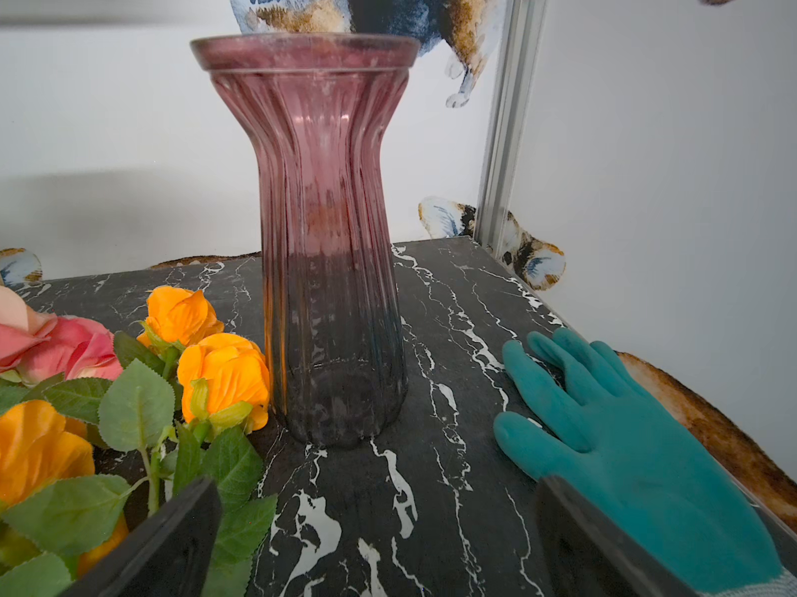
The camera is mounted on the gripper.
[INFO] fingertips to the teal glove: 190mm
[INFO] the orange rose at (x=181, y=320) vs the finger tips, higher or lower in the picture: Higher
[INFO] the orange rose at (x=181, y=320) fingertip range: 252mm
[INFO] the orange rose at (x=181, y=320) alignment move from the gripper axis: Left 170mm; down 49mm
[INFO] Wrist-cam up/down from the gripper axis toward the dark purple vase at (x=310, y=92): Up
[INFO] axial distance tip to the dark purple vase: 81mm
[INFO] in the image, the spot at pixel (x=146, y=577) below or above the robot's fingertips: Below
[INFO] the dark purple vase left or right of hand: Left
